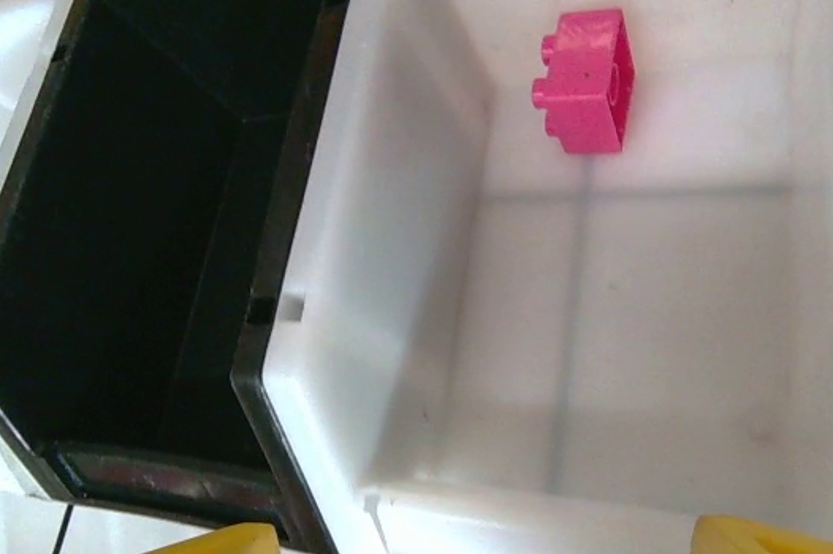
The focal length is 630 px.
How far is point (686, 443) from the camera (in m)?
0.172
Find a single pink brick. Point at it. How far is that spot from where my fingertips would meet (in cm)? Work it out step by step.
Where the fingertips would meet: pixel (482, 553), depth: about 9.3 cm
Single pink brick: pixel (588, 81), depth: about 18.1 cm
Forward = object depth - fingertip depth = 18.1 - 9.3 = 8.8 cm
Right of the fingertips: about 3.3 cm
Down from the fingertips: about -10.5 cm
Straight-line distance = sqrt(forward^2 + right^2 + down^2) = sqrt(8.8^2 + 3.3^2 + (-10.5)^2) = 14.1 cm
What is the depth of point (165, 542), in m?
0.232
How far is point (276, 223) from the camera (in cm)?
14.9
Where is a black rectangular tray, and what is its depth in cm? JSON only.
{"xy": [152, 222], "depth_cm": 23.6}
